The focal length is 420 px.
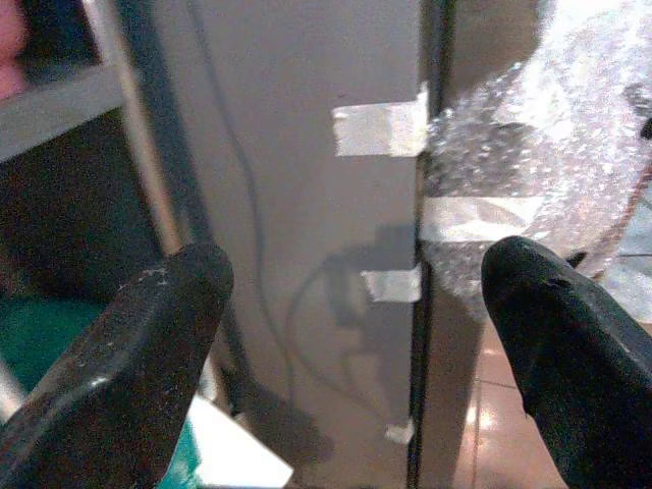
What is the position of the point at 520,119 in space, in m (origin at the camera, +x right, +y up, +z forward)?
(0.109, 0.070, 0.238)

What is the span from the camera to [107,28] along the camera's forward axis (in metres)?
0.25

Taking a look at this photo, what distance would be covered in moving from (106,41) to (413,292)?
0.29 metres

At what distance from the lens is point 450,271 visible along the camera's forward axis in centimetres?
31.7

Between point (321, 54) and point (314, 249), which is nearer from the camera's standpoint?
point (321, 54)

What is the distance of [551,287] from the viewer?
7.4 cm

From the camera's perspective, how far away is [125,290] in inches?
2.80

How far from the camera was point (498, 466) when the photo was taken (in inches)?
33.17

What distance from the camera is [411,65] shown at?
0.25 meters

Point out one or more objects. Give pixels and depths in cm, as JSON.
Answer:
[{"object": "grey fridge", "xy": [307, 204], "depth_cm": 34.4}]

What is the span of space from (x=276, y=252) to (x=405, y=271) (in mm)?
122

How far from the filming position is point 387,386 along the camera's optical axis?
0.48 metres

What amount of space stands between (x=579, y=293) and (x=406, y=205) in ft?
0.80

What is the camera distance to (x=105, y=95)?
258 millimetres

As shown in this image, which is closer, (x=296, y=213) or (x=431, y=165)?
(x=431, y=165)

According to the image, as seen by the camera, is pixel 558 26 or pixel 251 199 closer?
pixel 558 26

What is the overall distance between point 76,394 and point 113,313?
0.59 inches

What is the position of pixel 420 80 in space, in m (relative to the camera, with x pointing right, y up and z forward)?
(0.055, 0.099, 0.255)
